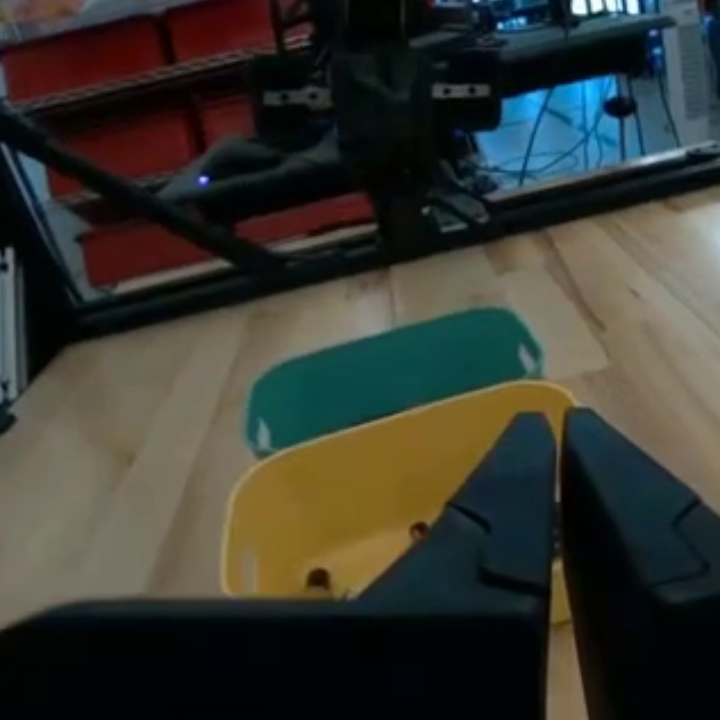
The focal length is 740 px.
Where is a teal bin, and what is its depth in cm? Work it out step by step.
Location: (380, 375)
Opposite edges: (248, 416), (529, 335)
Size in the image = √((529 - 248)² + (416 - 335)²) = 292 px
Physical size ≈ 15.9 cm
Distance = focal length × physical size / size in the image = 740 × 15.9 / 292 = 40.3 cm
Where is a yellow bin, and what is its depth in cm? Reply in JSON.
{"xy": [330, 503], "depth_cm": 34.3}
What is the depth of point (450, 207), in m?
0.76
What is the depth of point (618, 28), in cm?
103.0
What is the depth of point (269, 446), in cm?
39.4
